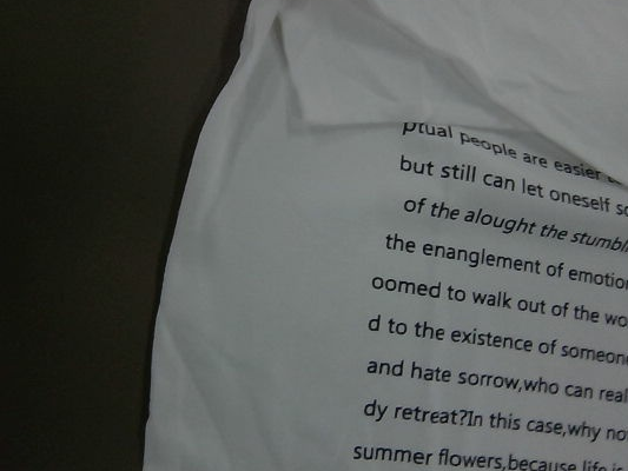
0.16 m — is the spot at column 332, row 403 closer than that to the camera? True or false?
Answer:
False
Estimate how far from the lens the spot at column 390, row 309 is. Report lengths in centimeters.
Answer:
Around 29.1 cm
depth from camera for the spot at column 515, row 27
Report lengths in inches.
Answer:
Around 12.4 in
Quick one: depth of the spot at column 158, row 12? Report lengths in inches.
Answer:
Around 10.4 in
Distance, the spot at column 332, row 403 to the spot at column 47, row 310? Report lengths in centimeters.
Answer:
Around 14.5 cm
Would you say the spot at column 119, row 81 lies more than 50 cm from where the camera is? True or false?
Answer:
False
